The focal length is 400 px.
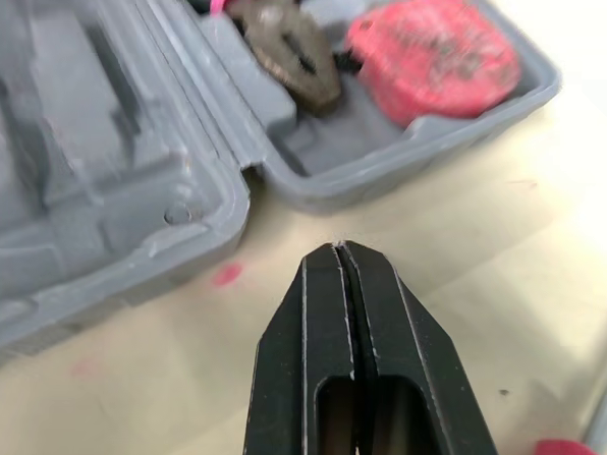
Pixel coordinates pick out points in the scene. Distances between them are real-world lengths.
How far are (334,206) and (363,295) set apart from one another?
54mm

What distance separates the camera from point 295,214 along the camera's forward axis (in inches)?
4.96

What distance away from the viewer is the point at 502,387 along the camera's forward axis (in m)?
0.120

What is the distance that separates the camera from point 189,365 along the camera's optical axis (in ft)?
0.356

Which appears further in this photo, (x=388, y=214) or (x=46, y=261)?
(x=388, y=214)

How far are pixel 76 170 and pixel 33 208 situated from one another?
1.6 cm

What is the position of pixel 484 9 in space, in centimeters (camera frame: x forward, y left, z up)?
(16.3, -7.3, 8.9)

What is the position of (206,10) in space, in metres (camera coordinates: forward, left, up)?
(0.147, 0.036, 0.081)

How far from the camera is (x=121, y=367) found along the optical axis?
106mm

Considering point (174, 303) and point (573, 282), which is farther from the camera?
point (573, 282)

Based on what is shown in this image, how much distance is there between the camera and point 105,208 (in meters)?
0.116

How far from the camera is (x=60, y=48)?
0.425 feet

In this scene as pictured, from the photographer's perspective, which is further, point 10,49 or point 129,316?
point 10,49

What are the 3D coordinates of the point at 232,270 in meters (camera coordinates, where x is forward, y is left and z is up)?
(0.117, 0.021, -0.012)

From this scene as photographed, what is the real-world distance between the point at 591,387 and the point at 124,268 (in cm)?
14.2

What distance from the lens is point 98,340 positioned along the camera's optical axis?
0.345ft

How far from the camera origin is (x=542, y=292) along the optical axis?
136 mm

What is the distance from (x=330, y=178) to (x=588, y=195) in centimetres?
11.4

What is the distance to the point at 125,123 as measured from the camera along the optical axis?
124 mm

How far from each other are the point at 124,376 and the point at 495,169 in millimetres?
147

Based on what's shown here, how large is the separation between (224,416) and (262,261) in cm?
4.4
